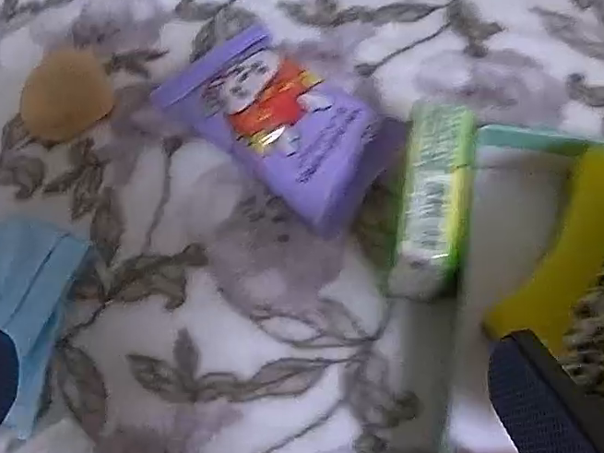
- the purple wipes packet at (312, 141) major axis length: 9.3 centimeters.
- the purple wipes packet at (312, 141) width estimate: 5.0 centimeters.
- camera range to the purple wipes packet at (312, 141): 23.5 centimeters.
